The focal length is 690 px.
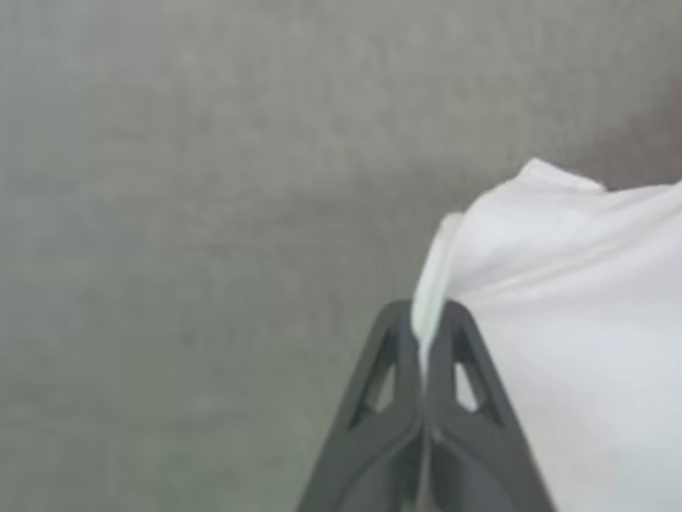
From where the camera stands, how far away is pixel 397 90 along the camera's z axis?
21.4 centimetres

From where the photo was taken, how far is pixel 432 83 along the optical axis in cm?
21.4

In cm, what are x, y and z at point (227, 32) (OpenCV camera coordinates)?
(-3.6, -7.2, 22.4)

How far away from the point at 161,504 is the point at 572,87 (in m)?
0.171

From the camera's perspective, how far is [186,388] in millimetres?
199

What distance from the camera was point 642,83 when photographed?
8.29 inches

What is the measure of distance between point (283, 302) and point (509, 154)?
8.1cm

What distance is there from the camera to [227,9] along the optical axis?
8.91 inches

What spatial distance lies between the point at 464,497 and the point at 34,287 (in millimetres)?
171

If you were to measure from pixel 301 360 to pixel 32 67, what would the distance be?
4.98 inches

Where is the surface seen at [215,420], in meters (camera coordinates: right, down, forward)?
(-0.033, 0.045, 0.197)

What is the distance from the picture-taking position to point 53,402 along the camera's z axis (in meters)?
0.202

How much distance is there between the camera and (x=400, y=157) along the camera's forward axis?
0.685ft

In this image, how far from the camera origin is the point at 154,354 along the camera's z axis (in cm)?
20.2

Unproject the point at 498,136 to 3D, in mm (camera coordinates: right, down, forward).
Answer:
(49, -37, 209)

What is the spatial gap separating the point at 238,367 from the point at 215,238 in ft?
0.123

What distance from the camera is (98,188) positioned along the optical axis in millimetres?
214

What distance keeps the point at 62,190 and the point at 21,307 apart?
0.035 meters
